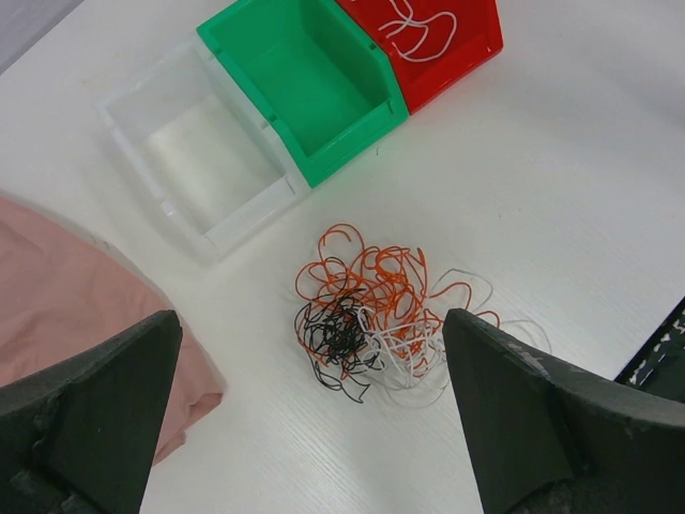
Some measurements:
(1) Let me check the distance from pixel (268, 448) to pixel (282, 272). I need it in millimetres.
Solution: The distance is about 164 millimetres.
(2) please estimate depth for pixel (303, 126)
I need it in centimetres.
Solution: Somewhere near 48.6 centimetres.
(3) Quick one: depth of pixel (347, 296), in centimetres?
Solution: The camera is 42.6 centimetres from pixel (347, 296).
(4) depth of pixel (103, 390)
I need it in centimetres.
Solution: It's about 9.1 centimetres away.
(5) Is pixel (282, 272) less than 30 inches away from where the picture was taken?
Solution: Yes.
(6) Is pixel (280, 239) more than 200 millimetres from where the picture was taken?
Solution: Yes.
